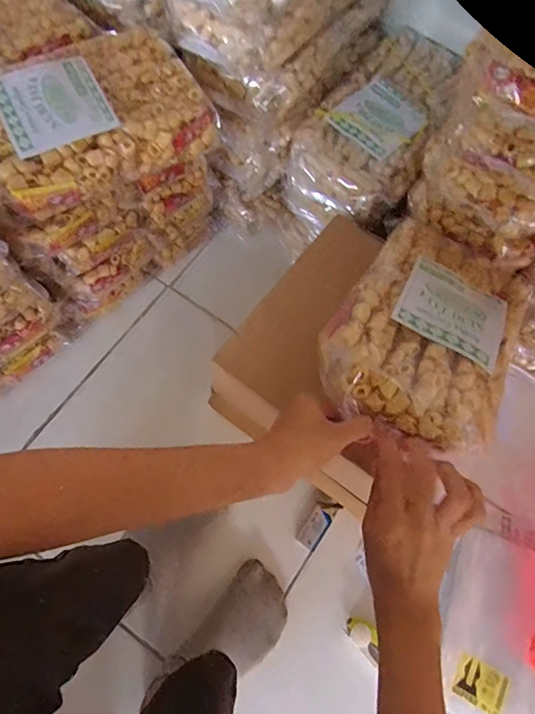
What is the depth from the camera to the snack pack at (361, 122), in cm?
60.7
